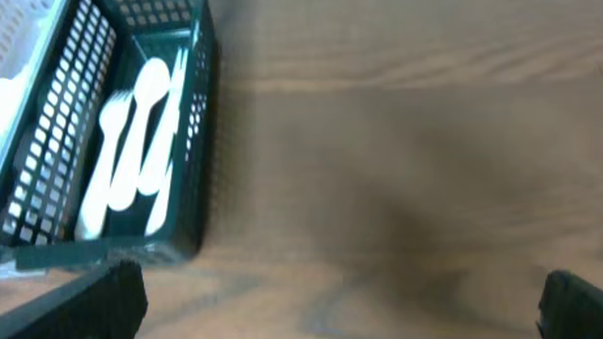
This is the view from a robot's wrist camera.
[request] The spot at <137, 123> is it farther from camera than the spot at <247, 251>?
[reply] yes
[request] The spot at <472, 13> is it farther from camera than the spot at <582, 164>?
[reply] yes
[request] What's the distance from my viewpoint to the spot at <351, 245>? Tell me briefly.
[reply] Roughly 340 millimeters from the viewpoint.
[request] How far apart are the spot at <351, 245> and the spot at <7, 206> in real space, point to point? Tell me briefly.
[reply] About 245 millimeters apart.
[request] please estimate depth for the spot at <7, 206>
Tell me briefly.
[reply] 309 millimeters from the camera.
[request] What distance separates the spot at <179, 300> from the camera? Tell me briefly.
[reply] Roughly 337 millimeters.
